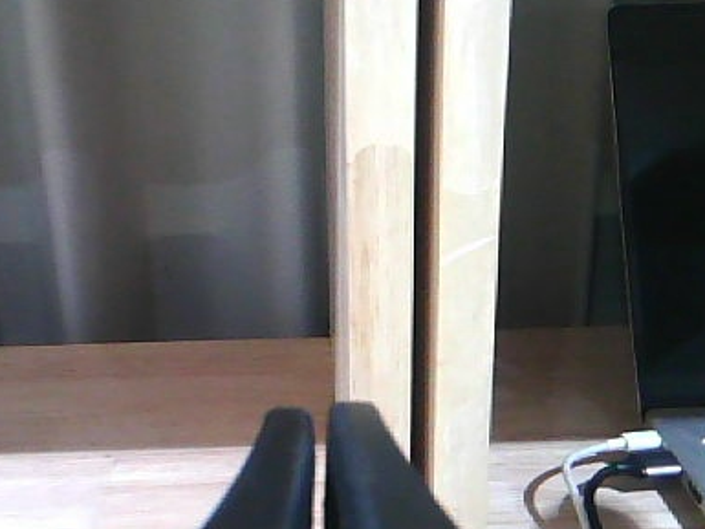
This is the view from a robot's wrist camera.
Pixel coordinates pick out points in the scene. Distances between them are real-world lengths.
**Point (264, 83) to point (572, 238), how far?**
23.5 cm

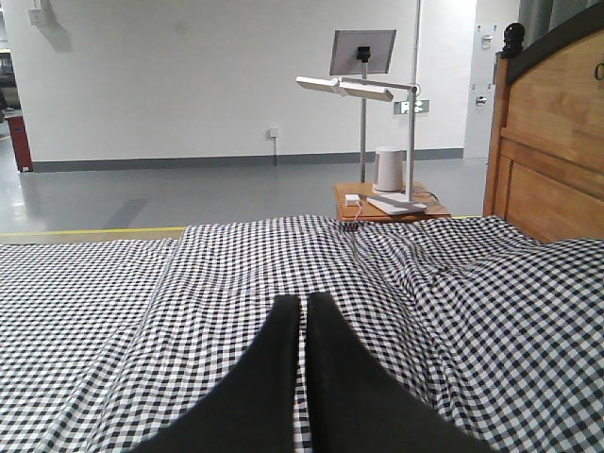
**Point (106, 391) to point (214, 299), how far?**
26.2 cm

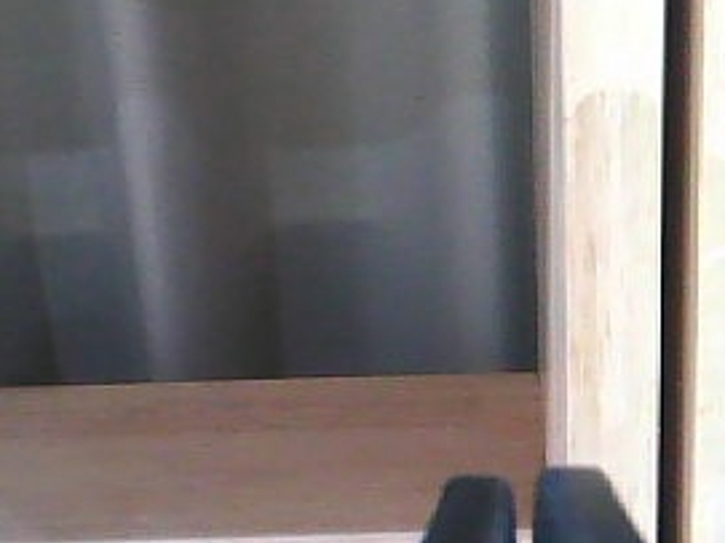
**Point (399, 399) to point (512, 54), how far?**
16.4 cm

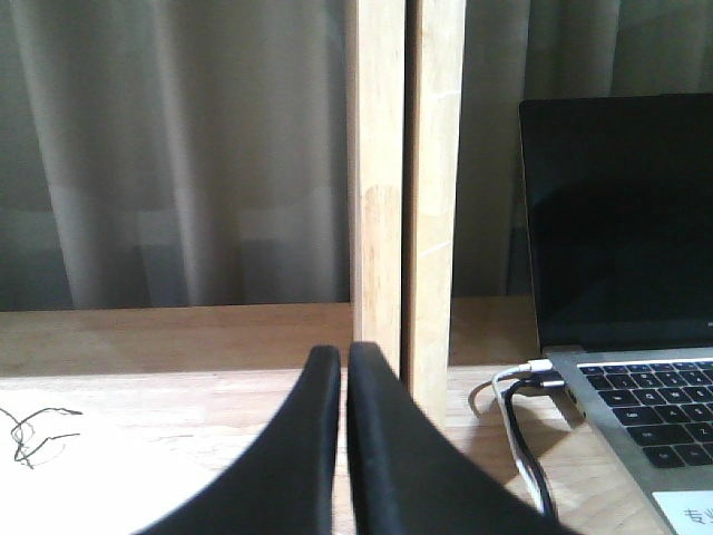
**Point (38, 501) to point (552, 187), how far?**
43.2 cm

